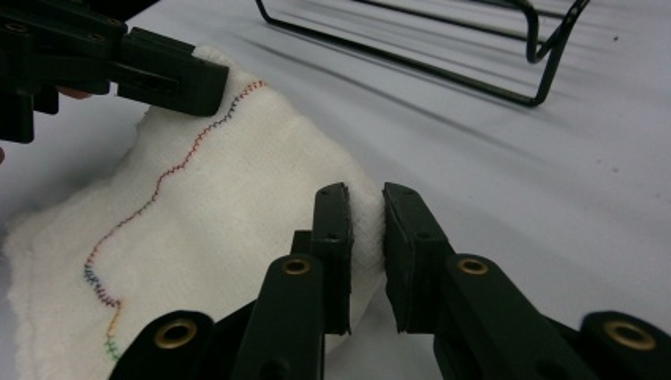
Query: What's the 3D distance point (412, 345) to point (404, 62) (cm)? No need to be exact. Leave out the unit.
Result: 15
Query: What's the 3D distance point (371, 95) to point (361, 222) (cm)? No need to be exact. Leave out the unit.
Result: 11
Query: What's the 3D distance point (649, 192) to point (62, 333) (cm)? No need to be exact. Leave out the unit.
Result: 23
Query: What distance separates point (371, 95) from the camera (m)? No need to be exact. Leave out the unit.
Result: 0.18
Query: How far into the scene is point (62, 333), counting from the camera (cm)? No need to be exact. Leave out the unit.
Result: 13
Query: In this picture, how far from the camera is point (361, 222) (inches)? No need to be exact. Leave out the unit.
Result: 4
